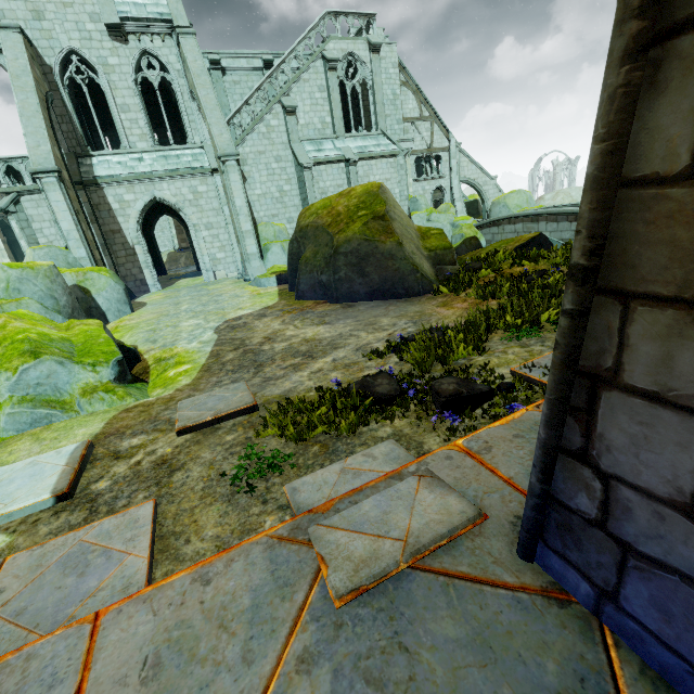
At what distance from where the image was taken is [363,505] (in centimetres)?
255

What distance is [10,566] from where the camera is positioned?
2707 millimetres

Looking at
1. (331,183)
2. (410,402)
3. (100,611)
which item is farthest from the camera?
(331,183)

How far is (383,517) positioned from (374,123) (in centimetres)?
2690

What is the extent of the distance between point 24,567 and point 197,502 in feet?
4.14

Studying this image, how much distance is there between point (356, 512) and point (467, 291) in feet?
24.4

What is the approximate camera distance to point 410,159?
28.9 meters

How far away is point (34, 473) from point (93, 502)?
103 centimetres

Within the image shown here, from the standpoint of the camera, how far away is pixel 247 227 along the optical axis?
16.9m

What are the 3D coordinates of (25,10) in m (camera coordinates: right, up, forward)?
(-14.18, 14.85, 15.30)

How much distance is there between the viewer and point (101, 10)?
1600 centimetres

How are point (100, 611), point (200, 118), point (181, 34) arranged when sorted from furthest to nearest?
point (200, 118), point (181, 34), point (100, 611)

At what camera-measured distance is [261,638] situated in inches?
72.2

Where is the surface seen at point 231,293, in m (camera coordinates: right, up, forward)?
(-5.01, 2.33, 15.05)

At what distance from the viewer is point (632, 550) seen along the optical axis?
1432 millimetres

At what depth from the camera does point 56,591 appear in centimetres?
244

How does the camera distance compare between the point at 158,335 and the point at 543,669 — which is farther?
the point at 158,335

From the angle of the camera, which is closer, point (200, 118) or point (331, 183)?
point (200, 118)

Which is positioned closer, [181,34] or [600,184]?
[600,184]

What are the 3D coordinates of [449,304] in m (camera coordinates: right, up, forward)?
(2.45, 1.02, 8.30)

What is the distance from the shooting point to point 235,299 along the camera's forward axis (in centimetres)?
1347

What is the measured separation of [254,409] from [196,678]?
9.95ft

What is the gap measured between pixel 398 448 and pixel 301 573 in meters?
1.35
